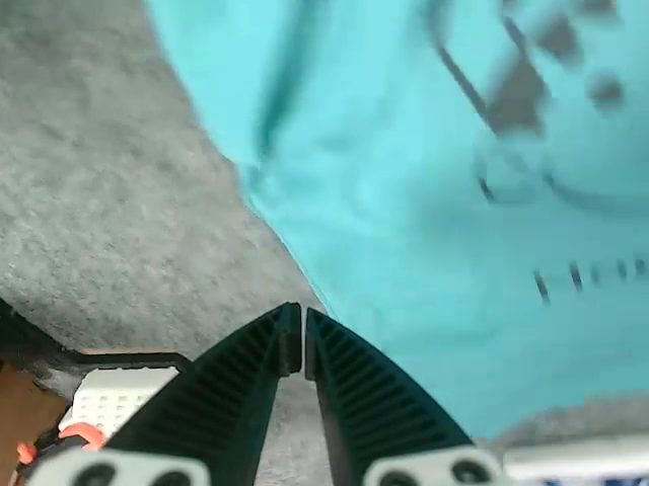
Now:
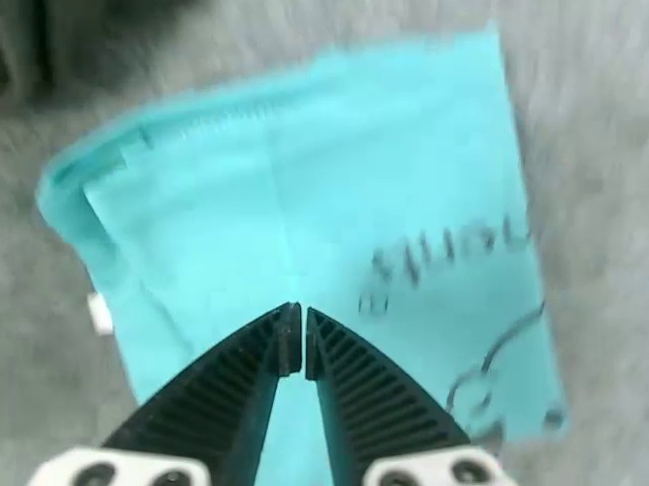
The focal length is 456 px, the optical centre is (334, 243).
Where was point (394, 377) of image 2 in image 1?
on the gripper
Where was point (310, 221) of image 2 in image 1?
out of view
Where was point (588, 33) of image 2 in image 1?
out of view
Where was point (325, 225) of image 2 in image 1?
out of view
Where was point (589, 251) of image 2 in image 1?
out of view
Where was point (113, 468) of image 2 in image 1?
on the gripper
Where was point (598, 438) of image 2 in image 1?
out of view
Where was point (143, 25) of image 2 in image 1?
out of view
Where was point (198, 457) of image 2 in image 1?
on the gripper
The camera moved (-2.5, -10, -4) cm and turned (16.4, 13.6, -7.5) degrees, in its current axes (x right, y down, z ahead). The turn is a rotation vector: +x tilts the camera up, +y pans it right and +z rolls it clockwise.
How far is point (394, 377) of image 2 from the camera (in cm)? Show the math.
In image 1: it moves with the camera, so can't triangulate
Estimated depth ~ 10.2 cm
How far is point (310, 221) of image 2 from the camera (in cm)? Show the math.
In image 1: out of view, so can't triangulate
Estimated depth ~ 16.7 cm
